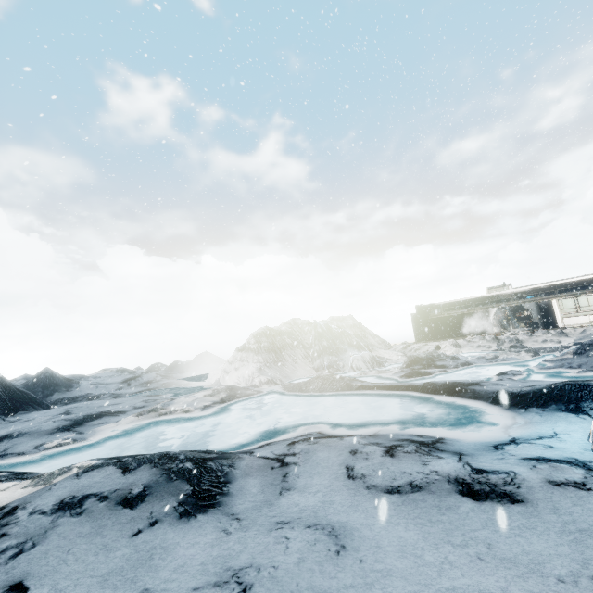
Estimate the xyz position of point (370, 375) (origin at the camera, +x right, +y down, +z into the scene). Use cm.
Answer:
(544, 585, 2189)

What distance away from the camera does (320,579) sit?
3.72m

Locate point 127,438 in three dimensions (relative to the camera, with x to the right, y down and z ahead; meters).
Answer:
(-7.90, 6.65, 13.86)

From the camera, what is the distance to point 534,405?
9.39m

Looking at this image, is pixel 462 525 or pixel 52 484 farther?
pixel 52 484

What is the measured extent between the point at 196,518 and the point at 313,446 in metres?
3.60

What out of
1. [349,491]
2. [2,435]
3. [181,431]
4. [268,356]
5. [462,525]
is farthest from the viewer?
[268,356]

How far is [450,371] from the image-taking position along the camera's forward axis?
1906 centimetres

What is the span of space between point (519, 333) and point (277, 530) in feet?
107

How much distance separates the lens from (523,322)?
36.7 meters

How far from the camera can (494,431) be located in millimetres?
8375

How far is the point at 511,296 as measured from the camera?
32469 millimetres

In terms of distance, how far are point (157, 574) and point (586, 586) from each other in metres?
5.18

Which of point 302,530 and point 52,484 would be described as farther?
point 52,484

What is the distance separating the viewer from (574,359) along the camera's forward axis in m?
16.0

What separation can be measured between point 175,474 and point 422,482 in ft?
17.2

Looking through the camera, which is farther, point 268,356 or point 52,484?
point 268,356

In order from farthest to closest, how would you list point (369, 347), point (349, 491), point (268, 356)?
point (369, 347)
point (268, 356)
point (349, 491)

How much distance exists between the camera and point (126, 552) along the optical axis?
15.1ft

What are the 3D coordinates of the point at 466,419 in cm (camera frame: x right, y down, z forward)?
(578, 417, 1008)

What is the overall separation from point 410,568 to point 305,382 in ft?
51.4

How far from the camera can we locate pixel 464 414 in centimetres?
1059

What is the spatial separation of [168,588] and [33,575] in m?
2.18
